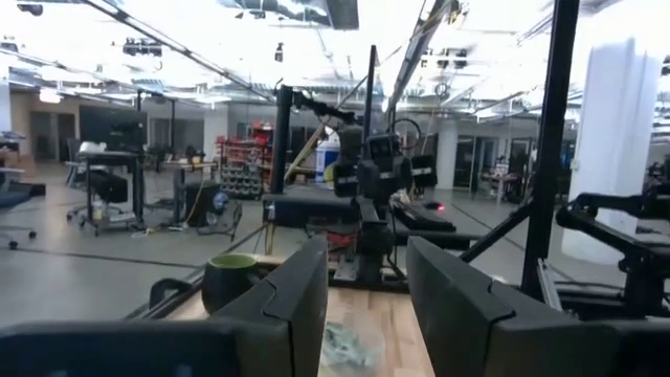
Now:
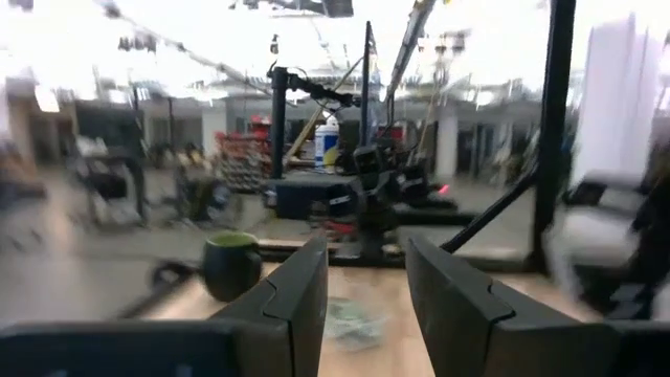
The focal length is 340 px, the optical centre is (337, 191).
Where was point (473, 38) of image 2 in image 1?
[476, 53]
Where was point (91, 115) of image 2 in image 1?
[93, 111]
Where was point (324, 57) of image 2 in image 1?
[327, 66]
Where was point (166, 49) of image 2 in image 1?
[172, 53]
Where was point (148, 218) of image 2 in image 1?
[145, 221]
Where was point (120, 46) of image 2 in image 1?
[125, 49]
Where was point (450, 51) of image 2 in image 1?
[452, 65]
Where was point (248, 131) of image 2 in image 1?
[249, 136]
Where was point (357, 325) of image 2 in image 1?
[351, 354]
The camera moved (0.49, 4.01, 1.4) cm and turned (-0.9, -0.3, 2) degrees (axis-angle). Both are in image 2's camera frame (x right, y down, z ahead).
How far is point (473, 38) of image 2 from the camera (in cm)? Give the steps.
Match in image 1: (476, 53)
Lens distortion: small
Without the rotation = (476, 53) rotated by (0.9, 0.3, -2) degrees = (474, 42)
Parallax in y = 42 - 38 = 4 px, too small to triangulate
Depth: about 412.8 cm
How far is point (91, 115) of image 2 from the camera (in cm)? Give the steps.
Match in image 1: (93, 111)
Lens distortion: small
Without the rotation = (93, 111) rotated by (0.9, 0.3, -2) degrees = (92, 114)
Parallax in x = 92 - 91 = 1 px, too small to triangulate
Depth: about 408.2 cm
